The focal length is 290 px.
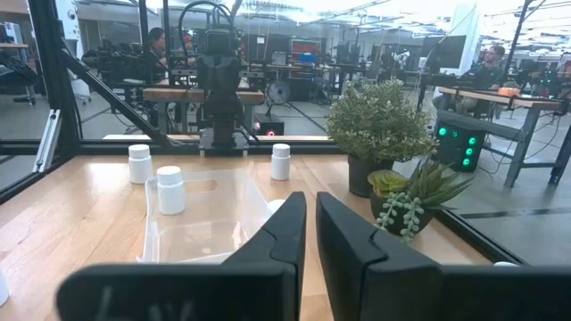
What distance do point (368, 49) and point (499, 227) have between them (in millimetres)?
2916

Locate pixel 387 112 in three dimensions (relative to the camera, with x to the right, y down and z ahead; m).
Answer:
(0.168, -0.080, 0.476)

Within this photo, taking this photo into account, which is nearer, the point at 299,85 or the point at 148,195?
the point at 148,195

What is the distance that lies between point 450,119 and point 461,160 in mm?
541

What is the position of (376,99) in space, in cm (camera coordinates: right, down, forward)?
(15.2, -10.3, 48.2)

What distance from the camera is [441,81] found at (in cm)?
351.9

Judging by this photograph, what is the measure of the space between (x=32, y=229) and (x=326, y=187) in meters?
0.482

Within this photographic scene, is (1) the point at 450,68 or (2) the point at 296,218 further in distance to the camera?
(1) the point at 450,68

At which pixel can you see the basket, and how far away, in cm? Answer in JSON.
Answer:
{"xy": [210, 224], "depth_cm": 44.1}

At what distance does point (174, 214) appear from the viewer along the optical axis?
1.501ft

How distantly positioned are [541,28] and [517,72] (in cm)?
57.3

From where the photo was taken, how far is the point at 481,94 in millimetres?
2919

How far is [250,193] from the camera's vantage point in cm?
43.0

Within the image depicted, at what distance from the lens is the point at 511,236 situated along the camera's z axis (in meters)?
2.196

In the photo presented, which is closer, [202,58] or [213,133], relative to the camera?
[202,58]

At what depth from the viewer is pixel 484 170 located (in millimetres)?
3587

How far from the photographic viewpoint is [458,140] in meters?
3.484

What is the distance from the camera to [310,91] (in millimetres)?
4426
